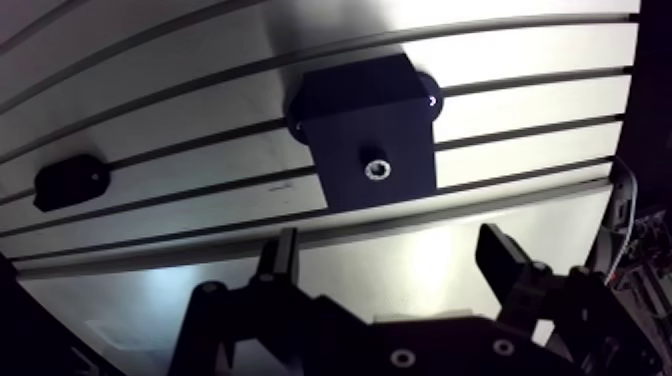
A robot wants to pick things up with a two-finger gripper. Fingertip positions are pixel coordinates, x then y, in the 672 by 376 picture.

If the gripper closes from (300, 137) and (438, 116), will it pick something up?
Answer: Yes

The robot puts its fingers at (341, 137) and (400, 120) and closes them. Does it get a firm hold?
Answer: No

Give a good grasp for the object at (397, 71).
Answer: [[305, 152], [438, 127]]

